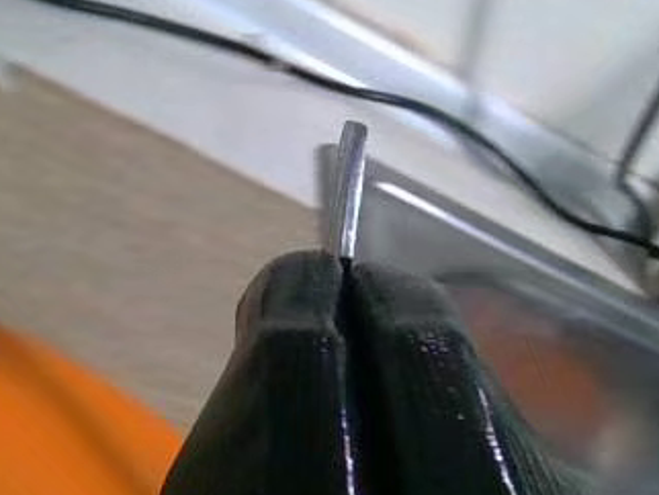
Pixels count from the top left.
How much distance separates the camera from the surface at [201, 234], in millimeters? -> 325
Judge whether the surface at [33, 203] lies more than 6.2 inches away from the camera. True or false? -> true
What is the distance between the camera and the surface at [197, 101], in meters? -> 0.388
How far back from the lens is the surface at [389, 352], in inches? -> 2.8
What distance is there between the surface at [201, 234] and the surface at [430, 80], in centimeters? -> 22.2
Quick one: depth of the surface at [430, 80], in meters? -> 0.493
